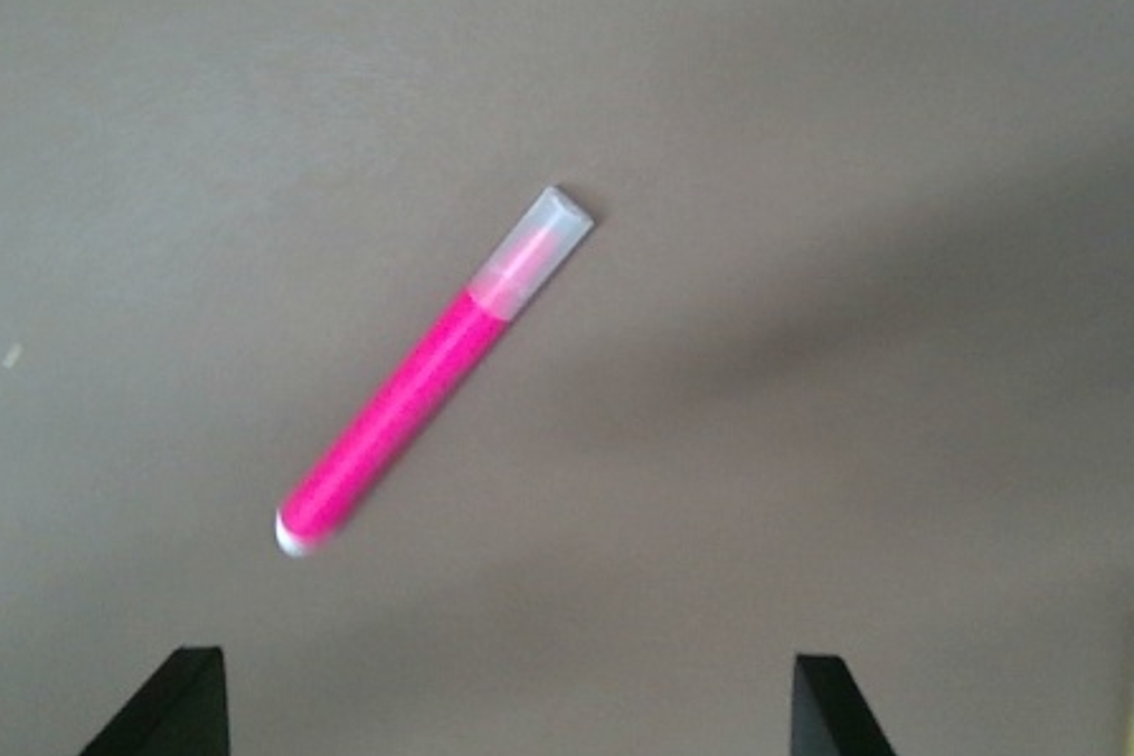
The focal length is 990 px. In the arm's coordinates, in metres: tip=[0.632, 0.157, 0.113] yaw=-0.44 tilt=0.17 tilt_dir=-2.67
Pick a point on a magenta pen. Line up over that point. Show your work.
Magenta pen: at (546, 234)
Going straight down, the gripper lands at: (588, 420)
Gap right in the image ≈ -0.009 m
Gap up in the image ≈ 0.055 m
Image right, in the arm's axes = (cos(yaw), sin(yaw)) = (cos(-0.44), sin(-0.44)) = (0.905, -0.426)
Image up, in the arm's axes = (-sin(yaw), cos(yaw)) = (0.426, 0.905)
Move = gap right × image right + gap up × image up = -0.009 × (0.905, -0.426) + 0.055 × (0.426, 0.905) = (0.015, 0.054) m
Target = tip + move = (0.632, 0.157) + (0.015, 0.054) = (0.647, 0.211) m
Distance to move = √(0.015² + 0.054²) = 0.056 m
Lined up to begin with (within 0.02 m)? 0.056 ≥ 0.02, so no
